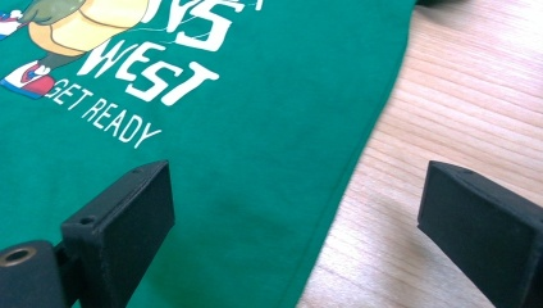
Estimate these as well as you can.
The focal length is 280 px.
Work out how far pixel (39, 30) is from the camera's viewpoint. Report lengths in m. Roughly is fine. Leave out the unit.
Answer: 0.17
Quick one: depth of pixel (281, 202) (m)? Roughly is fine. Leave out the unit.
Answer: 0.11
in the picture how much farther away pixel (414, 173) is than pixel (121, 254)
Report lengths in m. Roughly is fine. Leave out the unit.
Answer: 0.06
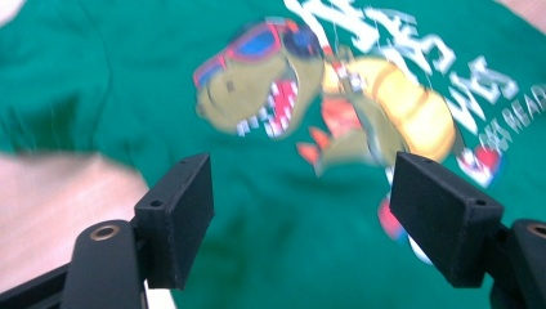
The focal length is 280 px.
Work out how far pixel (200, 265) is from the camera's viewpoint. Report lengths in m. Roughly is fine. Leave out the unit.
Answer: 0.13
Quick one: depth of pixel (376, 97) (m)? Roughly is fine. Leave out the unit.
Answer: 0.19
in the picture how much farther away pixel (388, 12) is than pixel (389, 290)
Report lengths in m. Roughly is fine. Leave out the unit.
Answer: 0.11
